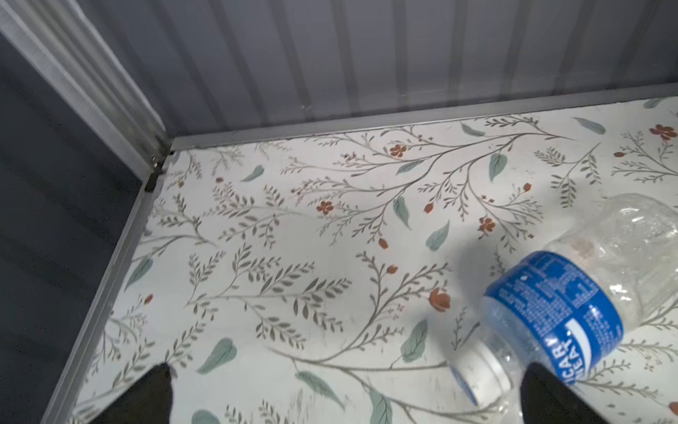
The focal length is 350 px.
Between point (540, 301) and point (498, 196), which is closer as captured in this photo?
point (540, 301)

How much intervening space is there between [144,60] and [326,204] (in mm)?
250

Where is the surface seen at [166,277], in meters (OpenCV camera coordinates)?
(-0.156, 0.054, 0.325)

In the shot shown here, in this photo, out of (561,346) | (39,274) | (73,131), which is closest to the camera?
(561,346)

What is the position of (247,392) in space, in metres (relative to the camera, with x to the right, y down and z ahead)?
(-0.065, 0.120, 0.262)

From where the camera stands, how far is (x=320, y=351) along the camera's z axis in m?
0.267

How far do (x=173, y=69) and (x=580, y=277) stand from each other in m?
0.408

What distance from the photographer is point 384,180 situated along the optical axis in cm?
33.6

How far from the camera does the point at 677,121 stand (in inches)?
12.24

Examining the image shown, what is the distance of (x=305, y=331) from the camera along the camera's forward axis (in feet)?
0.908

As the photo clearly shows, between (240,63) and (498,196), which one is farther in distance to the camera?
(240,63)

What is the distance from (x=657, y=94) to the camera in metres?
0.336

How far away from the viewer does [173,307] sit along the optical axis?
30.7cm

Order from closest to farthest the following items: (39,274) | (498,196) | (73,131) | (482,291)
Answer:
1. (482,291)
2. (498,196)
3. (39,274)
4. (73,131)

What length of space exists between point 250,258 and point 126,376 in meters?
0.122

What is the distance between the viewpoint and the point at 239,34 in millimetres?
343

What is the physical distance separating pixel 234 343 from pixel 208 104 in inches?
10.46

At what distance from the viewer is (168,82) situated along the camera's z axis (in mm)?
393

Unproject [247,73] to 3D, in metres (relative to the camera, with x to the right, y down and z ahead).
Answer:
(-0.101, -0.144, 0.379)

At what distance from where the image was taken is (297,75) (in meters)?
0.378

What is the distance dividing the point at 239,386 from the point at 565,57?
0.412 meters

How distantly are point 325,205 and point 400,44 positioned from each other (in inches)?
6.72
